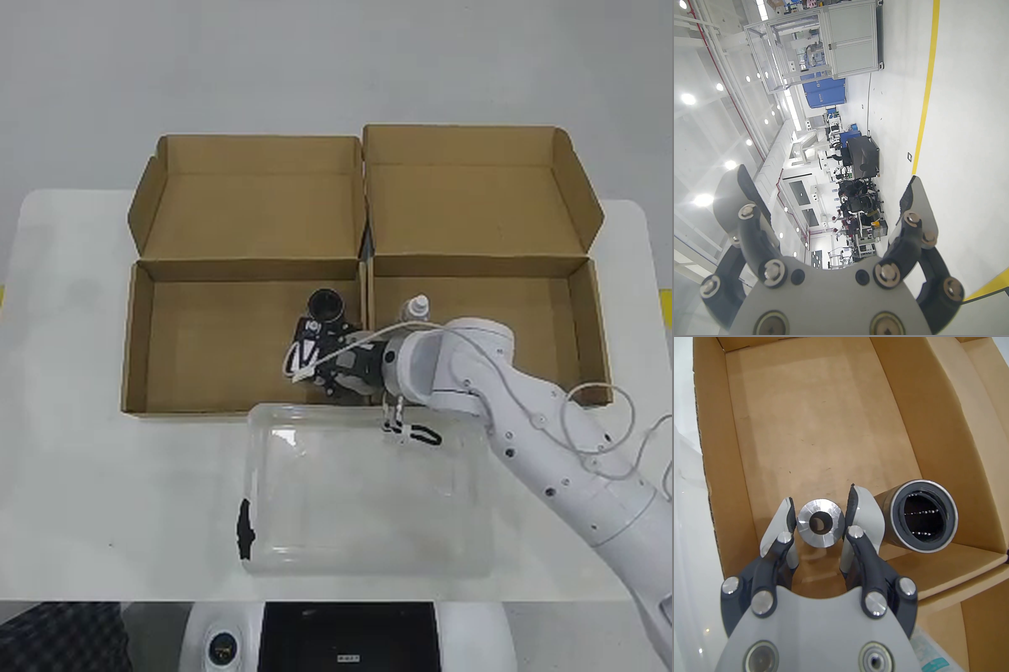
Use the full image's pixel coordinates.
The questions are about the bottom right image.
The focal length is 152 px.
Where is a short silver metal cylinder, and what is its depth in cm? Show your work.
Pixel: (831, 534)
Opposite edges: (820, 498), (820, 547)
Span in the image = 547 - 498 = 49 px
Real span ≈ 3.6 cm
Distance = focal length · real span / span in the image = 152 · 3.6 / 49 = 11.2 cm
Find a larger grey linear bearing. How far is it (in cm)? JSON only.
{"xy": [925, 518], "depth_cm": 11.5}
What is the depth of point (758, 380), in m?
0.18
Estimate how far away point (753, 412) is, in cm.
17.7
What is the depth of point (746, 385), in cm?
18.1
